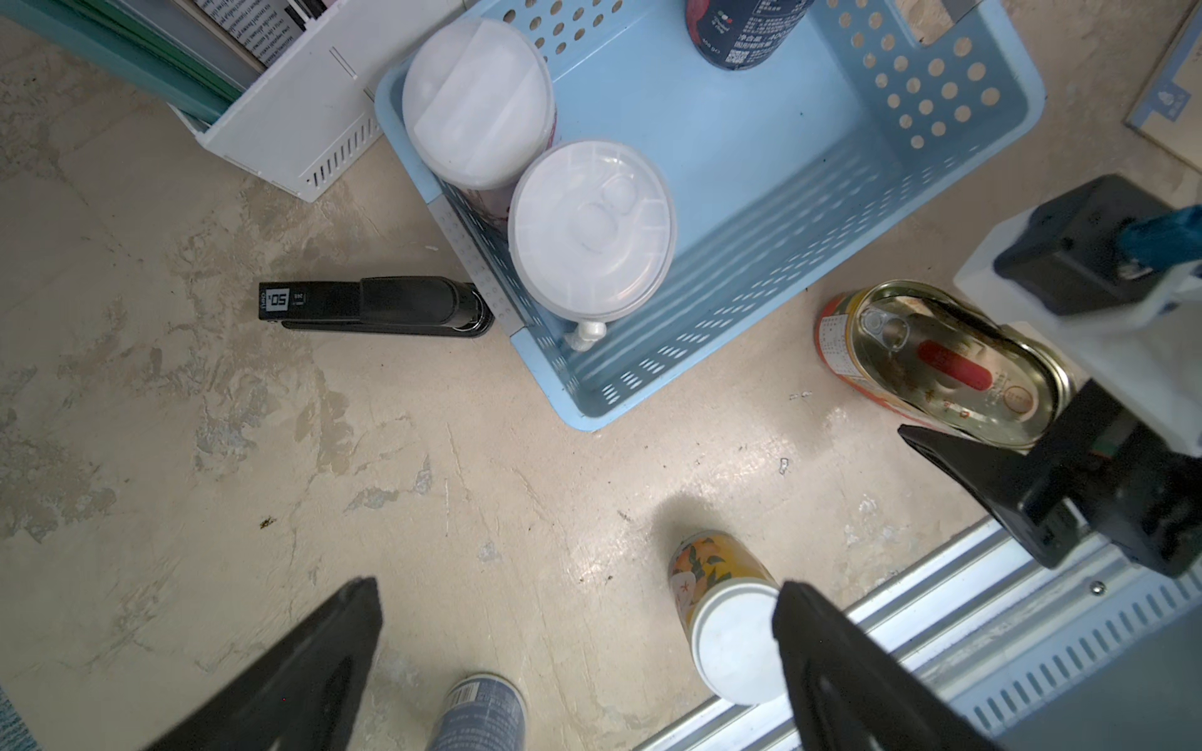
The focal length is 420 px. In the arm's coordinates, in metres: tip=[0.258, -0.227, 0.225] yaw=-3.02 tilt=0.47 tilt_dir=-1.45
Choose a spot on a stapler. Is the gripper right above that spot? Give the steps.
Stapler: at (378, 305)
Going straight down, the gripper lands at: (583, 438)
Error right in the picture ≈ -0.122 m
Error up in the picture ≈ 0.083 m
Picture right, in the arm's axes = (cos(yaw), sin(yaw)) = (cos(-3.02), sin(-3.02)) = (-0.993, -0.121)
Picture up, in the arm's axes = (-sin(yaw), cos(yaw)) = (0.121, -0.993)
Move = error right · picture right + error up · picture up = -0.122 · (-0.993, -0.121) + 0.083 · (0.121, -0.993) = (0.131, -0.068) m
Goal = tip + move = (0.258, -0.227) + (0.131, -0.068) = (0.389, -0.295) m
Length of the move = √(0.131² + (-0.068)²) = 0.148 m
Lined up (within 0.02 m)? 0.148 ≥ 0.02, so no
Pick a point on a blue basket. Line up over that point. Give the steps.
Blue basket: at (749, 168)
Going straight down, the gripper lands at: (583, 438)
Error right in the picture ≈ 0.116 m
Error up in the picture ≈ 0.178 m
Picture right, in the arm's axes = (cos(yaw), sin(yaw)) = (cos(-3.02), sin(-3.02)) = (-0.993, -0.121)
Picture up, in the arm's axes = (-sin(yaw), cos(yaw)) = (0.121, -0.993)
Move = error right · picture right + error up · picture up = 0.116 · (-0.993, -0.121) + 0.178 · (0.121, -0.993) = (-0.094, -0.191) m
Goal = tip + move = (0.258, -0.227) + (-0.094, -0.191) = (0.164, -0.418) m
Length of the move = √((-0.094)² + (-0.191)²) = 0.213 m
Already lined up (within 0.02 m)? 0.213 ≥ 0.02, so no
